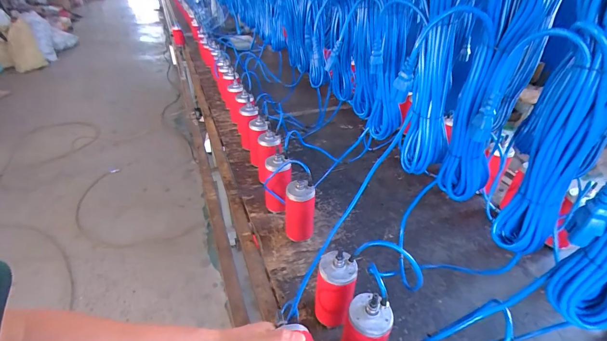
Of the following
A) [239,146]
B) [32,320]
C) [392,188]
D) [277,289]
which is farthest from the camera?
[239,146]

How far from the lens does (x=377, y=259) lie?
0.815m

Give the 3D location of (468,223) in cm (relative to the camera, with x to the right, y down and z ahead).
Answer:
(49.5, 16.0, 92.7)

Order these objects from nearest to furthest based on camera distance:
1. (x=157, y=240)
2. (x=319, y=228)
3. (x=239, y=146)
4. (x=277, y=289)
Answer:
1. (x=277, y=289)
2. (x=319, y=228)
3. (x=239, y=146)
4. (x=157, y=240)

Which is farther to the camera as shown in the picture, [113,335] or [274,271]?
[274,271]

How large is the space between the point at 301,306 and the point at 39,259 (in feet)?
5.635

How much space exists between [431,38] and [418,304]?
0.572m

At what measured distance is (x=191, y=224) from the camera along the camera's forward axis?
1893 millimetres

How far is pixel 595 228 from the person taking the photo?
0.260m

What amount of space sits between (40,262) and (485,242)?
2087mm

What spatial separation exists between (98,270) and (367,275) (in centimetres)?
151.3

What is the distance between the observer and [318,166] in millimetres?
1139

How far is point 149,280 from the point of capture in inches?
63.31

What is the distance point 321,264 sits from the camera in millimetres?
595

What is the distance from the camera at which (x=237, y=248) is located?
1.732 m

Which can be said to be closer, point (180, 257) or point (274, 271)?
point (274, 271)

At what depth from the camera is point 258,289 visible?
743 millimetres

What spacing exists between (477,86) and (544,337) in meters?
0.594

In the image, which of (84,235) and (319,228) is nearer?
(319,228)

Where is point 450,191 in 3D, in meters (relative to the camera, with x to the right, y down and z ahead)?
(0.260, 0.038, 0.547)

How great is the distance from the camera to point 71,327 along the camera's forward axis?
369mm

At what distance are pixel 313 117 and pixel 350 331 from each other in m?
1.122

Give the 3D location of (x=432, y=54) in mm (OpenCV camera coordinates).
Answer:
(210, -188, 501)
